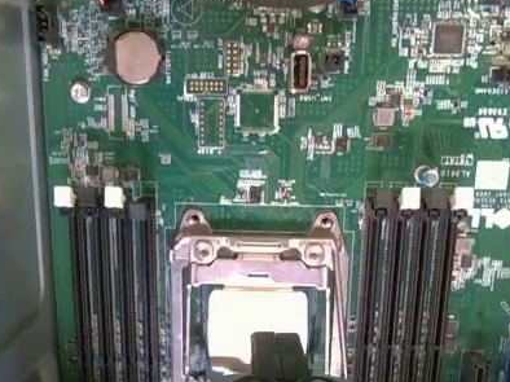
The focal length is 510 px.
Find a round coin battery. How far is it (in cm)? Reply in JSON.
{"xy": [135, 55], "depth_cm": 19.8}
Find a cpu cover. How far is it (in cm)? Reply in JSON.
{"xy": [251, 254], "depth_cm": 21.3}
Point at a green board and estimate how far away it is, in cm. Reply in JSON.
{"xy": [363, 108], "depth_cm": 20.2}
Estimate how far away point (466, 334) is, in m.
0.221
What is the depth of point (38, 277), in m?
0.216
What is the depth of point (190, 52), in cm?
20.2
